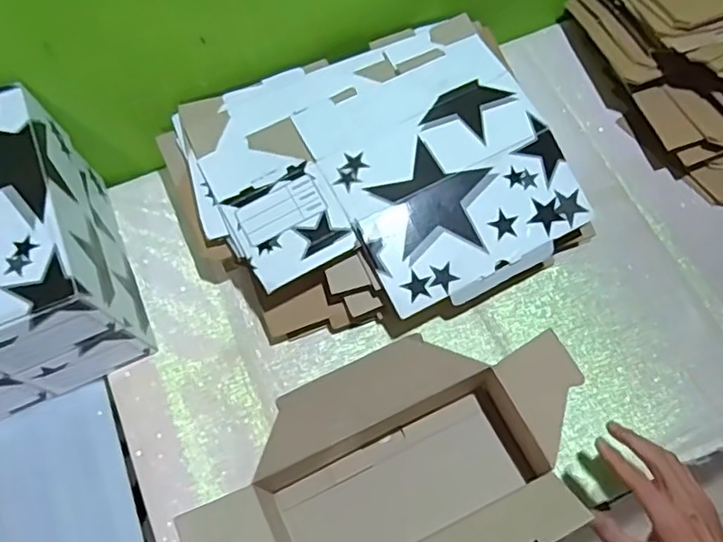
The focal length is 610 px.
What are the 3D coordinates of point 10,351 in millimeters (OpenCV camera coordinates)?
(-331, 78, 608)

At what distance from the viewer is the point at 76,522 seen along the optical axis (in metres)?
0.678

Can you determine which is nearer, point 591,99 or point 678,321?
point 678,321

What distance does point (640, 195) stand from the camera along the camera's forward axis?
2.592 feet

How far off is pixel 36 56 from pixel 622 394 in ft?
2.438

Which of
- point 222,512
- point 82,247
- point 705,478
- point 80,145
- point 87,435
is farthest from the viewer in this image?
point 705,478

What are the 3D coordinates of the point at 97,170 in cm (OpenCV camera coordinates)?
(-33.9, -12.9, 83.1)

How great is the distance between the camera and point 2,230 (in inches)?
24.07

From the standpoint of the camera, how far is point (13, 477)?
2.299 feet

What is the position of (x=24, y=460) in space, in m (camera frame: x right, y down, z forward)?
(-0.371, 0.212, 0.702)

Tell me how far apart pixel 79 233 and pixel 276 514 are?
14.12 inches

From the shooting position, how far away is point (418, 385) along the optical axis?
0.718 metres

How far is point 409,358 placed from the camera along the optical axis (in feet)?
2.361

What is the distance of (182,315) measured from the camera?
30.30 inches

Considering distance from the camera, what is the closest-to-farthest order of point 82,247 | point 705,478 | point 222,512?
1. point 222,512
2. point 82,247
3. point 705,478

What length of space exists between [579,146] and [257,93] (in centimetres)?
43.5

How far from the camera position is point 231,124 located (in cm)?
75.4

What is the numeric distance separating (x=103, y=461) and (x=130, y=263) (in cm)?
23.9

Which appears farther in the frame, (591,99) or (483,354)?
(591,99)

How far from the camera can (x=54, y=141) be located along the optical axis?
0.705 meters

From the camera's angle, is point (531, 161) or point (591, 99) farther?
point (591, 99)

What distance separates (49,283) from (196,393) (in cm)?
21.2

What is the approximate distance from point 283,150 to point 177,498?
1.356 ft
